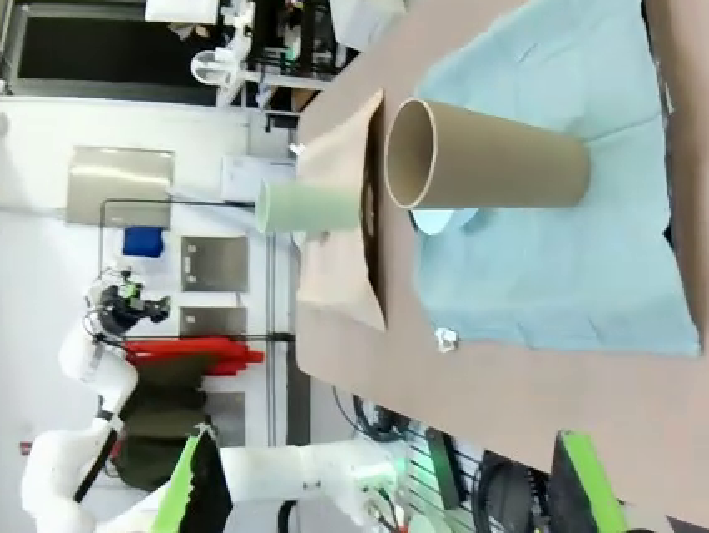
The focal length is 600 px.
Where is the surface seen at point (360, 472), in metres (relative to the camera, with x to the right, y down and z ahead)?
(0.009, 0.404, 1.141)

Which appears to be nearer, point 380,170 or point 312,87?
point 380,170

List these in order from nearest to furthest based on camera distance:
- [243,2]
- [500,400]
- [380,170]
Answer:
[500,400] < [380,170] < [243,2]

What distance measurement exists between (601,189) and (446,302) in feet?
0.801

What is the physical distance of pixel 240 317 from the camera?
444.0cm

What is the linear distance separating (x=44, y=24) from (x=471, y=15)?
4438 millimetres

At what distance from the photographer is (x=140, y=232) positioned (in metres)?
4.214

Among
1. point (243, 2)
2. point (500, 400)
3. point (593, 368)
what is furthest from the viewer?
point (243, 2)

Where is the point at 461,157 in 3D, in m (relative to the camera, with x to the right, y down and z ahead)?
(0.075, -0.077, 0.415)

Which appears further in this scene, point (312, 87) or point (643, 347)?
point (312, 87)

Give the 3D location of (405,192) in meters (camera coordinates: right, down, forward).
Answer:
(0.039, -0.058, 0.465)

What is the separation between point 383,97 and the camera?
900 mm

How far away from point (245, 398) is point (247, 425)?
210 millimetres

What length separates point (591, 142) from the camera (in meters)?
0.474

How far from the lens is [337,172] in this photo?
105.5cm

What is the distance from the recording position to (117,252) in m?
4.164

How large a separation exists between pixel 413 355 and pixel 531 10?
1.525ft

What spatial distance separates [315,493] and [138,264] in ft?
11.338

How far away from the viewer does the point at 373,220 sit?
0.916 meters

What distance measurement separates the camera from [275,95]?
3728mm

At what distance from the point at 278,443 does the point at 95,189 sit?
2.377m

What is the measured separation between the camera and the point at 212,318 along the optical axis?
4.368m

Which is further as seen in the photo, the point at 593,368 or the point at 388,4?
the point at 388,4
